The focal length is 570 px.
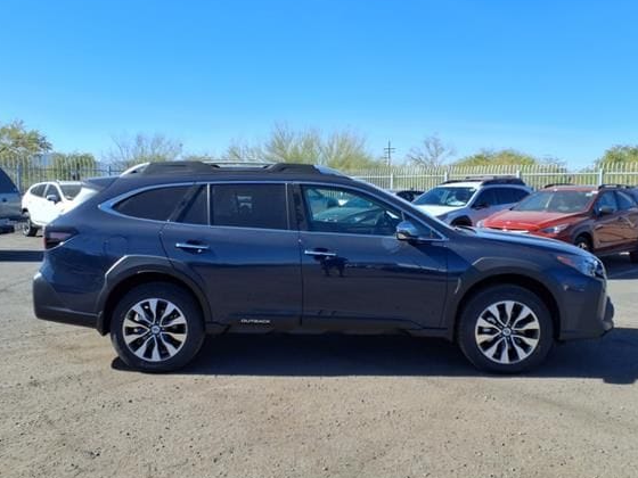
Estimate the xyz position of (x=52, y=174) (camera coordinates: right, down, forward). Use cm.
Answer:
(-1068, -258, 2287)

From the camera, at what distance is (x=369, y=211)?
5042 mm

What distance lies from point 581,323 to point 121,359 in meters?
4.05

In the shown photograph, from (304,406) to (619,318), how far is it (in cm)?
476

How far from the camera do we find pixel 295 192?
16.6 ft

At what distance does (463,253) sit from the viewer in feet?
16.0

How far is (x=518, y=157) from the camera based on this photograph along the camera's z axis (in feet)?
150

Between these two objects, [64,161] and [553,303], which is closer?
[553,303]

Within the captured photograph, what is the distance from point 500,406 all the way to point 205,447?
2.16 metres

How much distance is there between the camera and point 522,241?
5.07 metres

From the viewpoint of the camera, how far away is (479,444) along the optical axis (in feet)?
11.9

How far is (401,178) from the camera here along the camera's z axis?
26.8 meters

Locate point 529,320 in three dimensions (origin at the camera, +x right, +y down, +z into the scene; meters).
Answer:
(1.79, 0.69, 4.86)

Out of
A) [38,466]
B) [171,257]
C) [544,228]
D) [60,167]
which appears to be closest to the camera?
[38,466]

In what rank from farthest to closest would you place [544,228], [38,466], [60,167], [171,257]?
[60,167]
[544,228]
[171,257]
[38,466]

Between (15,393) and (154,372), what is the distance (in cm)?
107

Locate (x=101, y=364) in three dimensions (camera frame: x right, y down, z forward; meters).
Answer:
(-1.98, 1.15, 5.21)

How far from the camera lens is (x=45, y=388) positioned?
4.65 meters

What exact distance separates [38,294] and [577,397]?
15.1ft

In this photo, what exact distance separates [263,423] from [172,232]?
1.90 meters

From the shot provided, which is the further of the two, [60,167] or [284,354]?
[60,167]

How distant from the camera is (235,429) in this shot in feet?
12.7
